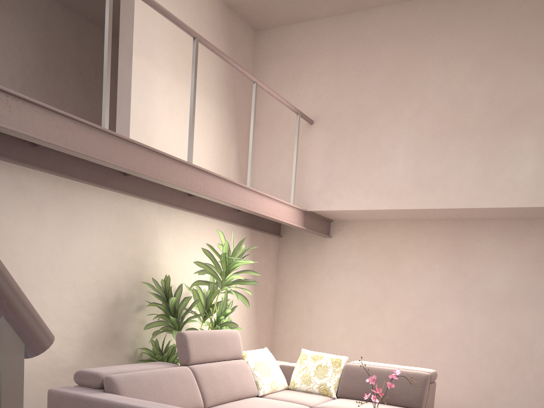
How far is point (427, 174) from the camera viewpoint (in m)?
5.68

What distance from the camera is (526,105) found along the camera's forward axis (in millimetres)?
5353

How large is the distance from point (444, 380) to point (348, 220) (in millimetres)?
2207

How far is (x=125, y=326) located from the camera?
4706mm

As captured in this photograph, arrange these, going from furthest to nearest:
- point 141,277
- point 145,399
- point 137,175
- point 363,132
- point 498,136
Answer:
point 363,132 → point 498,136 → point 141,277 → point 137,175 → point 145,399

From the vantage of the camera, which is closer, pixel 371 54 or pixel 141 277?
pixel 141 277

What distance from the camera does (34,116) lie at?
330 cm

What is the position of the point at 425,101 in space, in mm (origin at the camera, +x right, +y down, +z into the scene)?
(1519, -974, 5841)

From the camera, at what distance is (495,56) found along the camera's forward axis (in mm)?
5592

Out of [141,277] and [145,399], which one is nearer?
[145,399]

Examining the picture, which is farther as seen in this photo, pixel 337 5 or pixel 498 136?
pixel 337 5

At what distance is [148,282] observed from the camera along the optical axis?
500 cm

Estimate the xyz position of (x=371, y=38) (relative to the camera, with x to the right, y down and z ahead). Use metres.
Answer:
(1.03, -1.63, 6.26)

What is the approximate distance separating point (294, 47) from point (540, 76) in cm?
261

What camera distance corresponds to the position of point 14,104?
320cm

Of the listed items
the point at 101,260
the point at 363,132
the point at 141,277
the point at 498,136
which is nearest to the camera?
the point at 101,260

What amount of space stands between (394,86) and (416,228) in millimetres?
1488

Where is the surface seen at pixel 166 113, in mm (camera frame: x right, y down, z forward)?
(-986, -806, 5527)

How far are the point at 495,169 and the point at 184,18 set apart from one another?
10.7 feet

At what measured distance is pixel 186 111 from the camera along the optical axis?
19.0ft

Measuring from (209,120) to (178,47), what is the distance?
0.74 metres

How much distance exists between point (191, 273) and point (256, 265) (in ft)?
4.20

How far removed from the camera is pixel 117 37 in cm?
745
